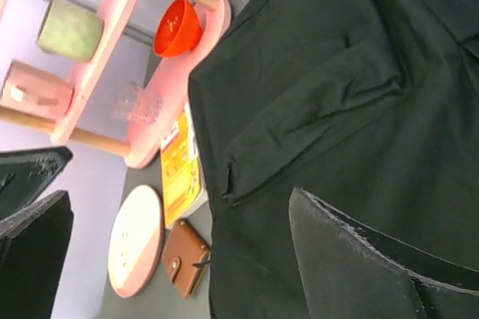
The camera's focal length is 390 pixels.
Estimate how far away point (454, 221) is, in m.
0.242
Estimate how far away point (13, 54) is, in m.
0.873
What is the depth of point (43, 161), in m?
0.281
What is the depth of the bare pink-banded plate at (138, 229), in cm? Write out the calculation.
Physical span ≈ 20.6 cm
Edges: (127, 297), (145, 186)
Apparent span = √((145 − 127)² + (297 − 186)²) = 112 px
Distance from the camera = focal length × physical span / apparent span = 390 × 20.6 / 112 = 71.7 cm
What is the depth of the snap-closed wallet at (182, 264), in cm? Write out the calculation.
Physical span ≈ 8.5 cm
Edges: (174, 285), (195, 231)
Apparent span = √((195 − 174)² + (285 − 231)²) = 58 px
Distance from the camera = focal length × physical span / apparent span = 390 × 8.5 / 58 = 57.2 cm
